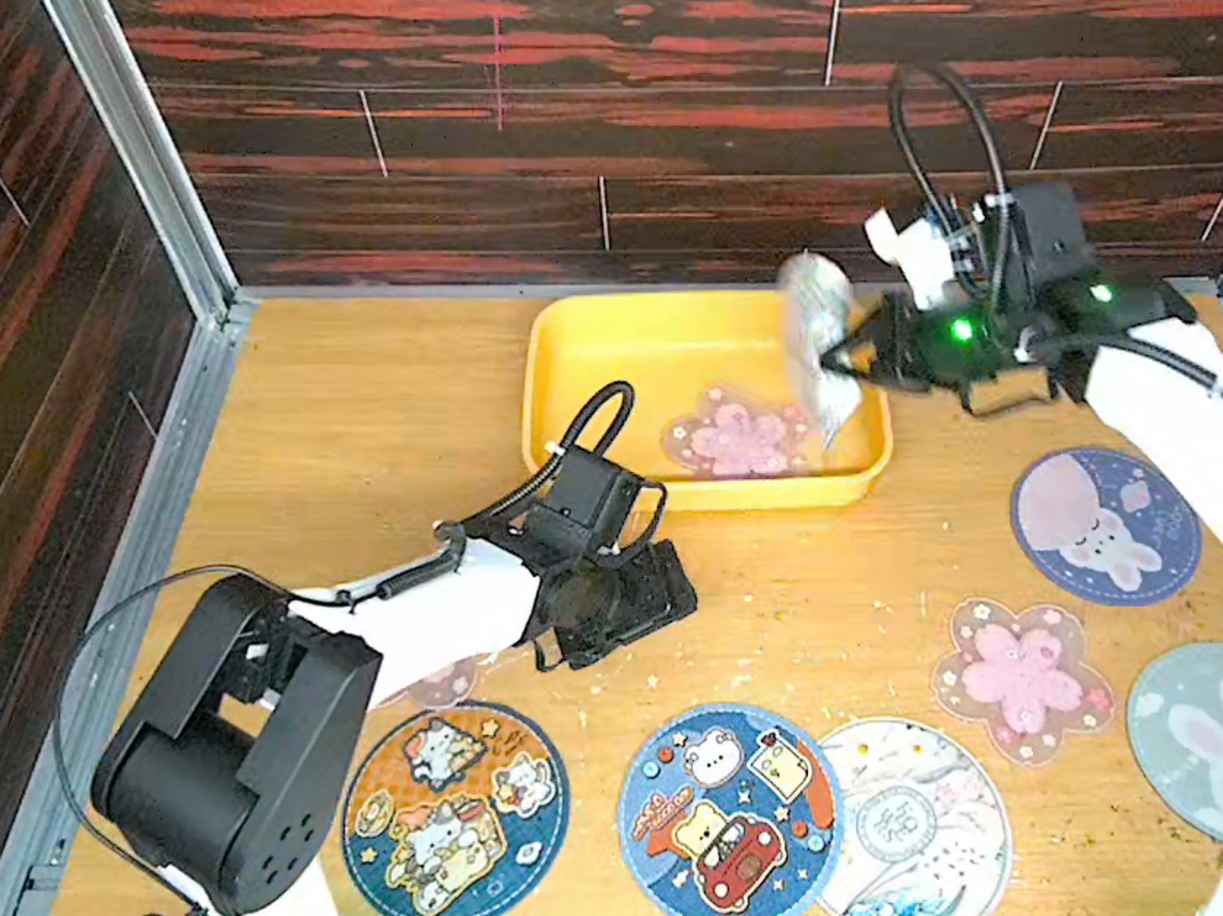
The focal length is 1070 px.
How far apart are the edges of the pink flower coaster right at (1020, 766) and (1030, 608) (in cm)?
14.0
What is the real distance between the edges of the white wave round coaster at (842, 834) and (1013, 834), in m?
0.135
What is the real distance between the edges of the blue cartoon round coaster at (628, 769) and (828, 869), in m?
0.175
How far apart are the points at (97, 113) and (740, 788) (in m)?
0.859
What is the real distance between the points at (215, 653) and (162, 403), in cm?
76.6
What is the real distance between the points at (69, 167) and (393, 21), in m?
0.325
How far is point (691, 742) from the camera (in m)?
0.889
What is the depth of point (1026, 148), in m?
1.090
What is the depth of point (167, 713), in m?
0.487
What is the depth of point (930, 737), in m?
0.893
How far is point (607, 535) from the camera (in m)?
0.774
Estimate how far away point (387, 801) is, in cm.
86.4
